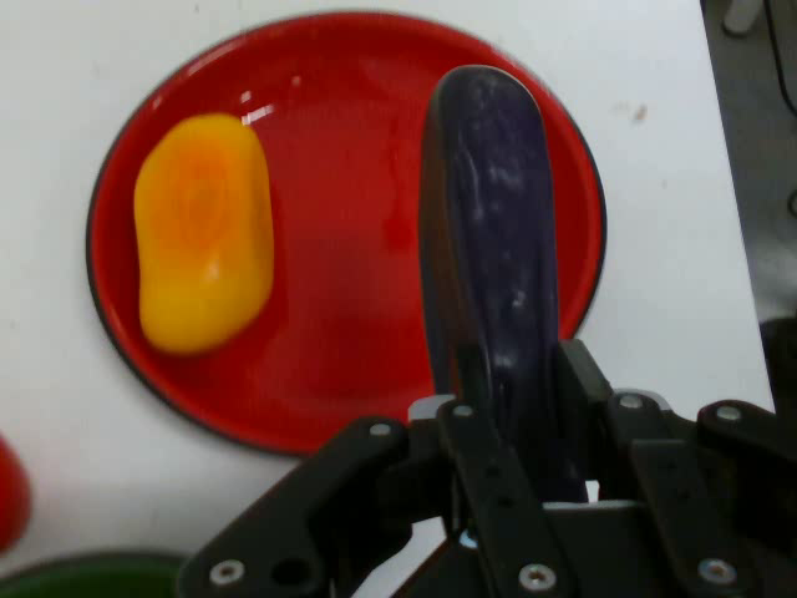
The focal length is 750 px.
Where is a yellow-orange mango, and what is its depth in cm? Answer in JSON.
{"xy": [202, 231], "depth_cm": 34.0}
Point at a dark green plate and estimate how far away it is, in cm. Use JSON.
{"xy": [87, 576], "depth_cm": 30.0}
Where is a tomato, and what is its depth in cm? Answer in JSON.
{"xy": [11, 492], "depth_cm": 31.2}
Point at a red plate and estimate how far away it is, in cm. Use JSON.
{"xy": [349, 338], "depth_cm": 37.0}
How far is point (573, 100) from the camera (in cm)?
42.6
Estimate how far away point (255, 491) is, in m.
0.344
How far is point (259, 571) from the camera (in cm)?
10.4
